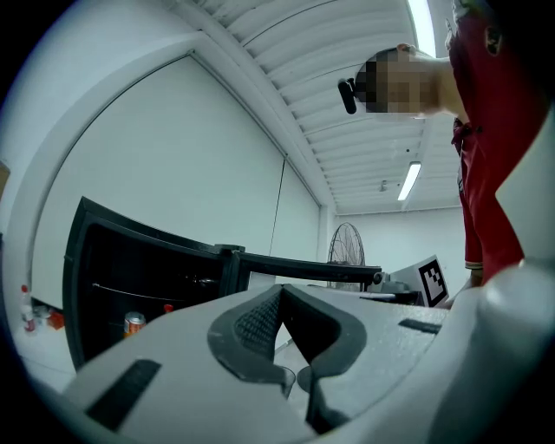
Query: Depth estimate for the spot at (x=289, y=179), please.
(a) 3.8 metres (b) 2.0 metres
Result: b
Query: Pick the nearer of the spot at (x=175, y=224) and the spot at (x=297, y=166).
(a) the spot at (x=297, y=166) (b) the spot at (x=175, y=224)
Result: b
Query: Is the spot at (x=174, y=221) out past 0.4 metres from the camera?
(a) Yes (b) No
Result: a
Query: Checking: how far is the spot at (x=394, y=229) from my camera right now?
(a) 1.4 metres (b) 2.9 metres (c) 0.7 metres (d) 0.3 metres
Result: b
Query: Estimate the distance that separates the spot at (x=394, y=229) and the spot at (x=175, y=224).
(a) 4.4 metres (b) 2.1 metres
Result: a
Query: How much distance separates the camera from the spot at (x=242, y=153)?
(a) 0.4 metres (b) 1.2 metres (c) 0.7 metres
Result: b
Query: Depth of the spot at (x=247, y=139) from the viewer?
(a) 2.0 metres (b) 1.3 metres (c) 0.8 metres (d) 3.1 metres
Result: b
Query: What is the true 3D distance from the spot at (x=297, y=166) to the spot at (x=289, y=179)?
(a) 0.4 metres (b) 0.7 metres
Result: a
